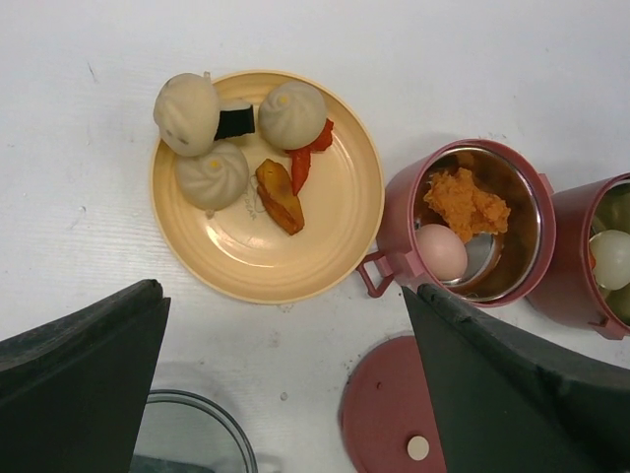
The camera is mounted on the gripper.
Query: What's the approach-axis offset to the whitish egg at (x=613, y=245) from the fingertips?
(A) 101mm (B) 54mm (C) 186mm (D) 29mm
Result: (C)
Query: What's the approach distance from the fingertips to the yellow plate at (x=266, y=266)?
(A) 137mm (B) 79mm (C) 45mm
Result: (A)
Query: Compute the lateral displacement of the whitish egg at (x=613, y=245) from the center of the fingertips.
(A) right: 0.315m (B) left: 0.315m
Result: (A)
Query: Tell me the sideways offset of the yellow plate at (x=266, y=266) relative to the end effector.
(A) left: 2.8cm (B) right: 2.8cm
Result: (A)
